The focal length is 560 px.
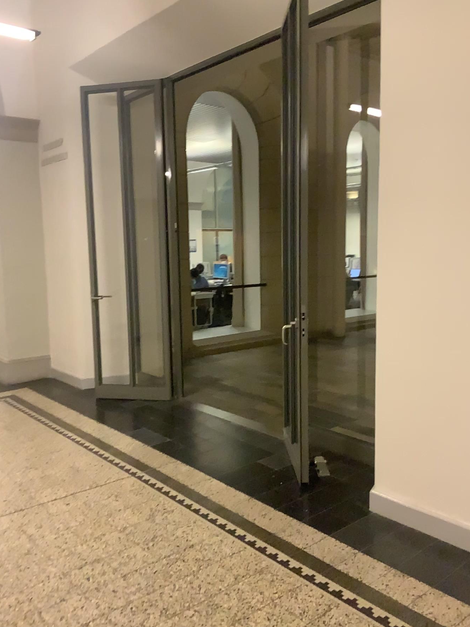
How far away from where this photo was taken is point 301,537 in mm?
2946

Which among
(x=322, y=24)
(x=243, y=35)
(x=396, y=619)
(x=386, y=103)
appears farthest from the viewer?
(x=243, y=35)

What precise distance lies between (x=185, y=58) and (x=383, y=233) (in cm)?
271

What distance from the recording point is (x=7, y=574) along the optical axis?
8.72 ft

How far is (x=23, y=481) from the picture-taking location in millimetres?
3712

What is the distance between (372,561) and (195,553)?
862 mm

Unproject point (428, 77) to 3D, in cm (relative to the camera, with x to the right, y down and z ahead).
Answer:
(96, -117, 278)

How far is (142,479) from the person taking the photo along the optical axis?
3.72 meters

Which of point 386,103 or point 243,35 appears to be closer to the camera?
point 386,103

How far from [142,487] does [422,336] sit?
1.97 m

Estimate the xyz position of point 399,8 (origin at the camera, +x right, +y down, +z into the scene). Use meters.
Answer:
(0.85, -1.57, 2.89)

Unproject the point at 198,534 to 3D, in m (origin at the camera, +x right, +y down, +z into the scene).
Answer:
(-0.19, 1.17, 2.99)

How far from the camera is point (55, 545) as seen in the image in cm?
291

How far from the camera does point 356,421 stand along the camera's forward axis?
4389 mm

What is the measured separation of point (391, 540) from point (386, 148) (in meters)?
2.05

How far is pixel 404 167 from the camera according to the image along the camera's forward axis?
116 inches

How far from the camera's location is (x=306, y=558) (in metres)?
2.75

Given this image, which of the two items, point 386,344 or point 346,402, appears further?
point 346,402

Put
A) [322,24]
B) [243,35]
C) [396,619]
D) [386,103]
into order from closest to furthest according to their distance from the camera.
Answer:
1. [396,619]
2. [386,103]
3. [322,24]
4. [243,35]

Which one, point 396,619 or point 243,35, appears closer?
point 396,619

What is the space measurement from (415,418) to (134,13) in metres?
3.95

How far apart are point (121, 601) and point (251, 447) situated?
75.1 inches

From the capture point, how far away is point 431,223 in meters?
2.84
